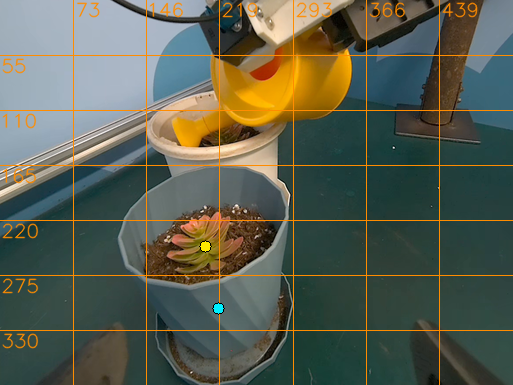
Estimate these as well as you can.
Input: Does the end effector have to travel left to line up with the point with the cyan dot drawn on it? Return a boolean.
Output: True
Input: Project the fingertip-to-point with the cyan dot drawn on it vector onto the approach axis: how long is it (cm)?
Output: 7.2
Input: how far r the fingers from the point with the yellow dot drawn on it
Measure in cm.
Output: 16.4
